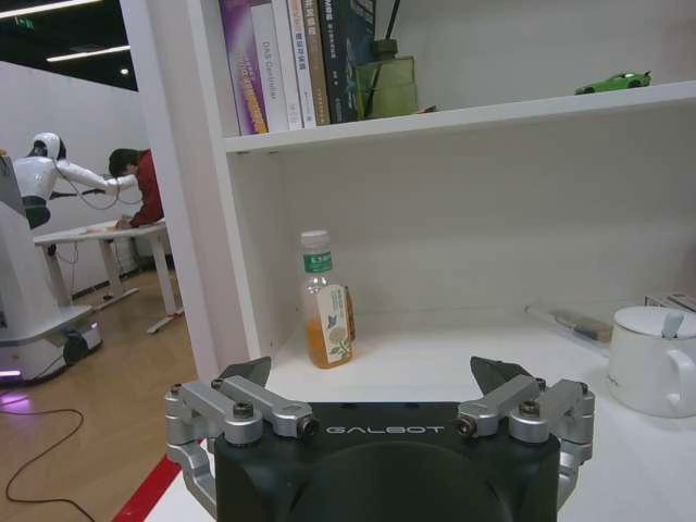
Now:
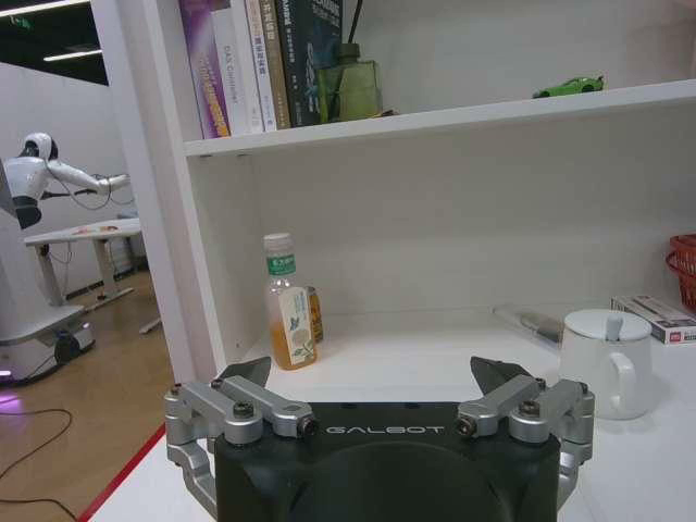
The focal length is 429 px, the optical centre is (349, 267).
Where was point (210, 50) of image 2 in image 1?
[249, 46]
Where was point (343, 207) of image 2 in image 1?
[372, 205]
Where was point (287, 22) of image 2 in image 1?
[329, 17]
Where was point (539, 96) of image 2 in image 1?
[583, 92]
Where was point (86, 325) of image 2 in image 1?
[94, 325]
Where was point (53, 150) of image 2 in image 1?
[62, 150]
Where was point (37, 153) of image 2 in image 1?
[46, 153]
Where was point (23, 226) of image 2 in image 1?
[32, 226]
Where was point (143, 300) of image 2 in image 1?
[149, 300]
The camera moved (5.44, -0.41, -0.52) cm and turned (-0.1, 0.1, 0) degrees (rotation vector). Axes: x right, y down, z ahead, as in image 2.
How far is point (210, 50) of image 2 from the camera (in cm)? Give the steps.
In image 1: (249, 46)
Lens distortion: small
With the camera's turn undone = (249, 46) rotated by (0.1, -0.1, 0) degrees = (248, 45)
Shift in x = 248 - 210 = 38 px
Pixels from centre = 248 - 349 = -101 px
Depth = (focal length · move right - pixels from centre · move ahead) / shift = (429 · 5.44 - (-101) · (-0.52)) / 38 = (2333.76 - 52.52) / 38 = 2281.24 / 38 = 60.0 cm
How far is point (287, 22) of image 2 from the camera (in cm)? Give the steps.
In image 1: (329, 17)
Lens distortion: small
With the camera's turn undone = (329, 17) rotated by (0.1, -0.1, 0) degrees = (328, 16)
Shift in x = 328 - 287 = 41 px
Pixels from centre = 328 - 349 = -21 px
Depth = (focal length · move right - pixels from centre · move ahead) / shift = (429 · 5.44 - (-21) · (-0.52)) / 41 = (2333.76 - 10.92) / 41 = 2322.84 / 41 = 56.7 cm
